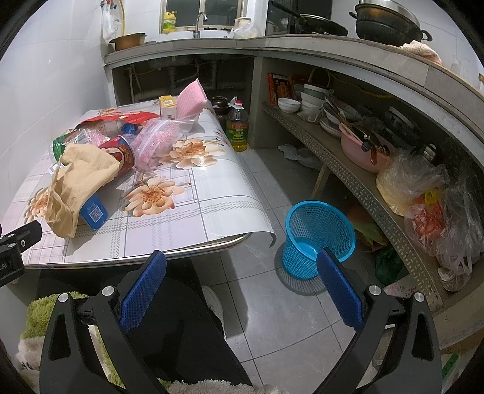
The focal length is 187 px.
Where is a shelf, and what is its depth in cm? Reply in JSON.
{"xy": [347, 158], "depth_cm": 59.6}
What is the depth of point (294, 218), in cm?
63.8
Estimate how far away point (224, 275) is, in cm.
64.7
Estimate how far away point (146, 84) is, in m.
1.26
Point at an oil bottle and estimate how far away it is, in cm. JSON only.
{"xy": [237, 127], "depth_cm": 113.8}
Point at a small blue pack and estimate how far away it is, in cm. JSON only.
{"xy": [93, 212], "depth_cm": 17.8}
